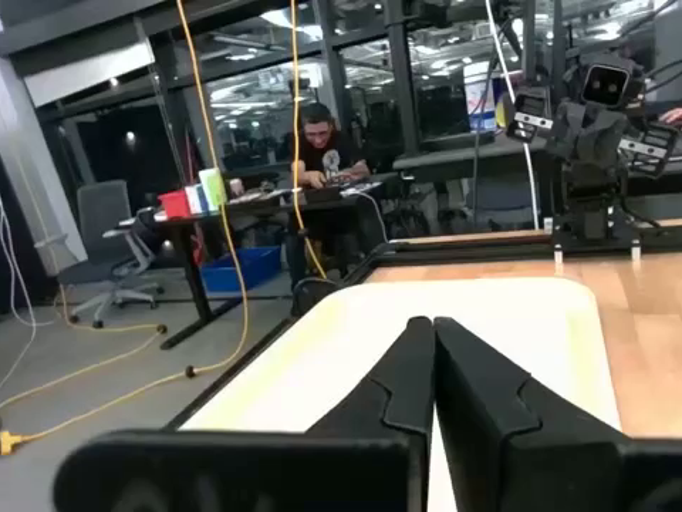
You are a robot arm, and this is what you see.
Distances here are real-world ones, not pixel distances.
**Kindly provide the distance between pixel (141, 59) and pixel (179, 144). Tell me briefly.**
Estimated: 0.84 m.

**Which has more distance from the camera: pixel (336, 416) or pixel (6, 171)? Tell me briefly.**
Pixel (6, 171), by depth.

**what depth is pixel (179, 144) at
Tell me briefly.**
Roughly 4.54 m from the viewpoint.

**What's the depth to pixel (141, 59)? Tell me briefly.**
The depth is 4.44 m.

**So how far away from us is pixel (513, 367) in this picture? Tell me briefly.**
I'd say 0.07 m.

